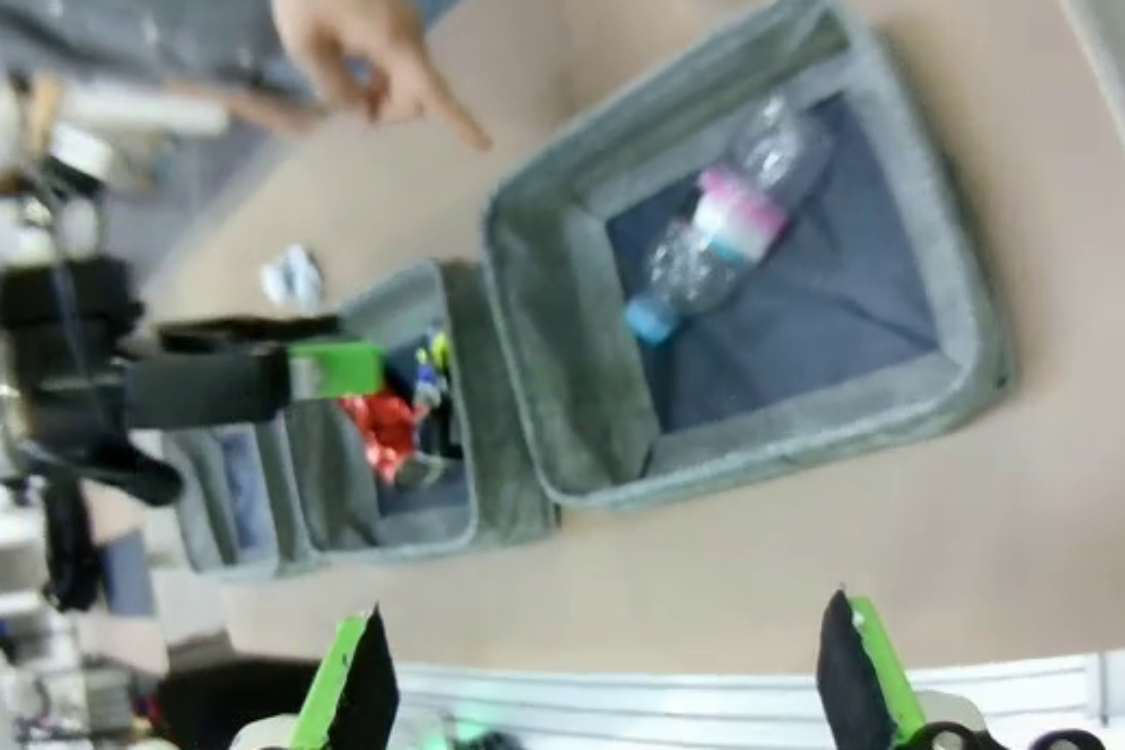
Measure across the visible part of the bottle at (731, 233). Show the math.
True span ≈ 4.8 cm
Edges: (695, 206), (763, 257)
Apparent span = √((763 - 695)² + (257 - 206)²) = 85 px
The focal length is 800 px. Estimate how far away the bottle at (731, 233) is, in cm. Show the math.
Depth = focal length · true span / apparent span = 800 · 4.8 / 85 = 45.2 cm
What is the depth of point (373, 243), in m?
0.770
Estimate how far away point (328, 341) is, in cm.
34.1
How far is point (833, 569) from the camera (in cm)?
45.4
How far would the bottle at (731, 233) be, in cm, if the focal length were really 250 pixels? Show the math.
Depth = focal length · true span / apparent span = 250 · 4.8 / 85 = 14.1 cm
